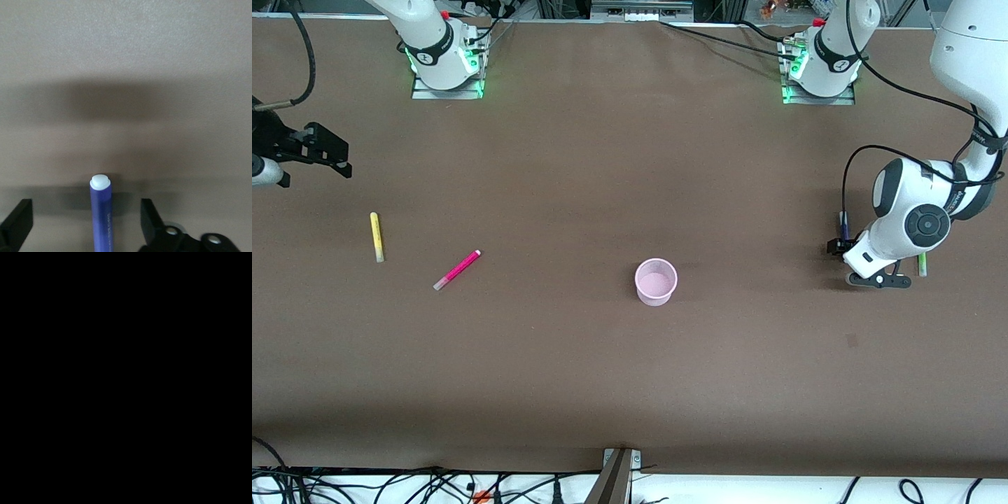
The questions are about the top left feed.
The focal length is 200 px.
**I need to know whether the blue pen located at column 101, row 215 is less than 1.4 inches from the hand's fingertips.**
yes

